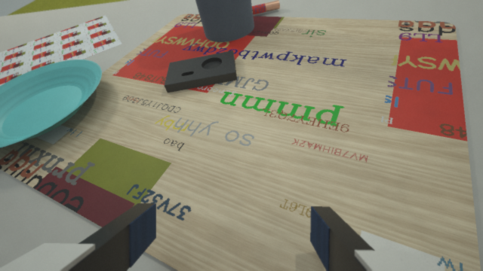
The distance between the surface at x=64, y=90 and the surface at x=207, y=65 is 221 mm.
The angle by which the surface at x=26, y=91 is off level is 26°.
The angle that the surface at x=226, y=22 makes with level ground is 90°.
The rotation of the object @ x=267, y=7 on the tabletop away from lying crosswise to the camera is 8°.
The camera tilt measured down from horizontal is 46°.
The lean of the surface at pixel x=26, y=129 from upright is 90°.
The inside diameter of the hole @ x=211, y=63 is 29 mm.
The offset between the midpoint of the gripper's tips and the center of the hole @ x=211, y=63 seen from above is 237 mm.
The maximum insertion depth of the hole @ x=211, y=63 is 6 mm.
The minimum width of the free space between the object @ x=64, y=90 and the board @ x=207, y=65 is 87 mm.
